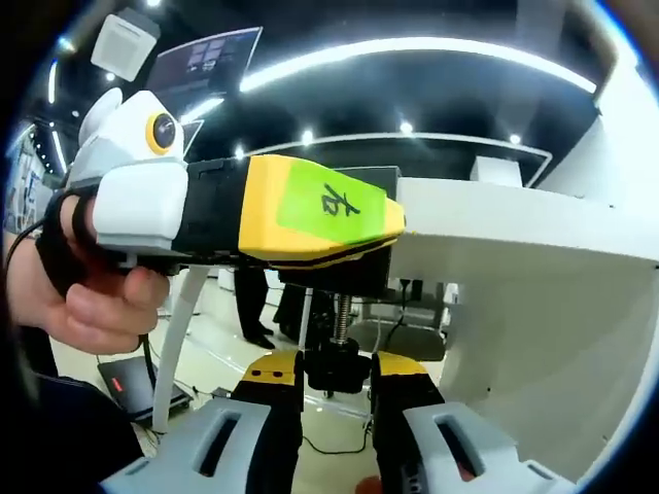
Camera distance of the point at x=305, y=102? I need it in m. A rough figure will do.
Roughly 2.6 metres.
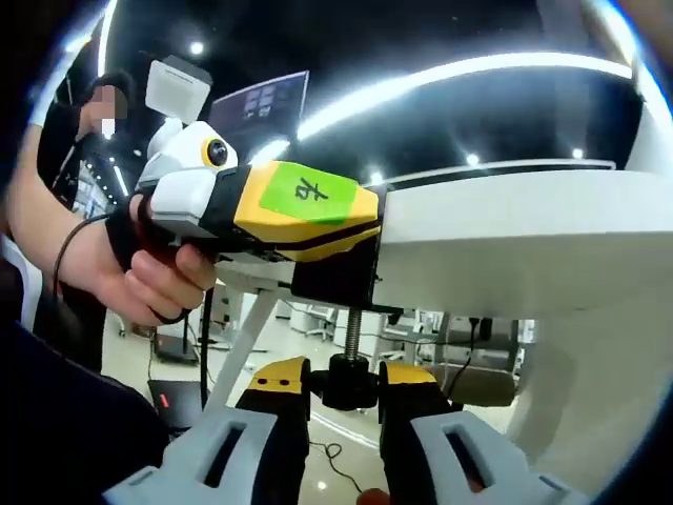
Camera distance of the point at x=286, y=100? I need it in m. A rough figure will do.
Roughly 0.8 metres.
